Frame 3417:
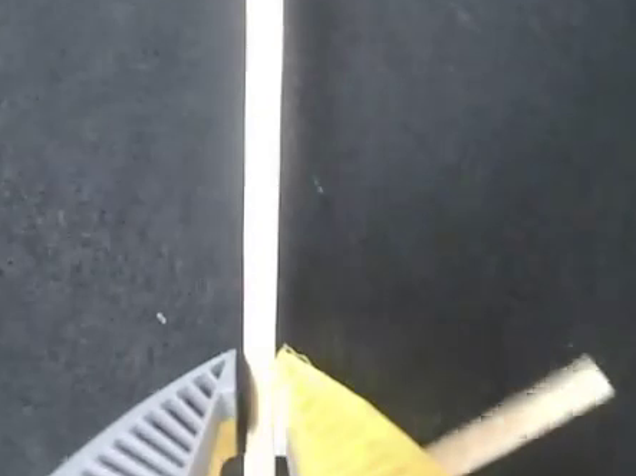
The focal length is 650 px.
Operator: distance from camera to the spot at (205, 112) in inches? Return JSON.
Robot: {"result_in": 5.0}
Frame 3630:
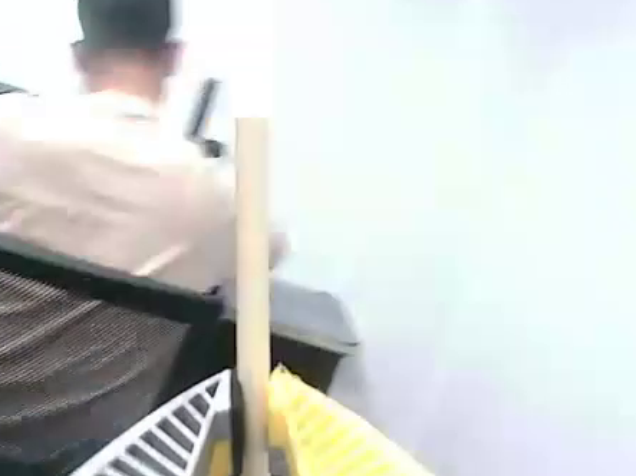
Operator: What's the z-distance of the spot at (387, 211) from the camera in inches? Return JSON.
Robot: {"result_in": 62.9}
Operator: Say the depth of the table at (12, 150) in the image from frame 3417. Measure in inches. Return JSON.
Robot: {"result_in": 4.9}
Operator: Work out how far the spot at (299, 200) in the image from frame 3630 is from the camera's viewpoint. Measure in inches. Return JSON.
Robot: {"result_in": 63.3}
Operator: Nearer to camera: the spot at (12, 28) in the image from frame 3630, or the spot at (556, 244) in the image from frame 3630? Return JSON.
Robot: {"result": "spot at (556, 244) in the image from frame 3630"}
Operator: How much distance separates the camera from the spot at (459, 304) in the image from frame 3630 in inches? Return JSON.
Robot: {"result_in": 60.0}
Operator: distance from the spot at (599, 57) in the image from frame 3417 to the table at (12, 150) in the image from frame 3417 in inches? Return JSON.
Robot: {"result_in": 4.5}
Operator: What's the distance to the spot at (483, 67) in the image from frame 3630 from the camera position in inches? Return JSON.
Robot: {"result_in": 60.1}
